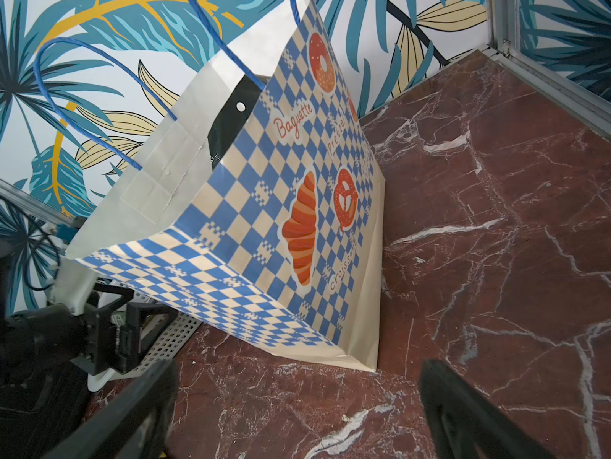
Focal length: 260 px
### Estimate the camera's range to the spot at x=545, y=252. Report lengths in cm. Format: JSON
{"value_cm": 27.5}

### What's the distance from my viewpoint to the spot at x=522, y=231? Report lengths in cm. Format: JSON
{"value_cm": 29.6}

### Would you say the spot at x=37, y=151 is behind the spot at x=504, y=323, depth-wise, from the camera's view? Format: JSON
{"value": true}

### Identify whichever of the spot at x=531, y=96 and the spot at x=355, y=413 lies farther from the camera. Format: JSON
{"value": "spot at x=531, y=96"}

